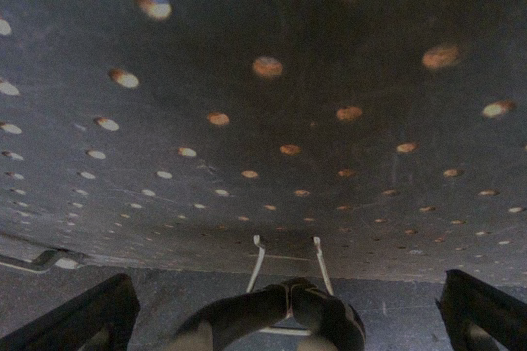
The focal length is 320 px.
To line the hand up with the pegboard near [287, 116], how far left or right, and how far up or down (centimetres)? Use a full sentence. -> The in-plane displacement between the gripper axis and the pegboard near [287, 116] amounts to 0.2 centimetres to the right and 5.8 centimetres up.
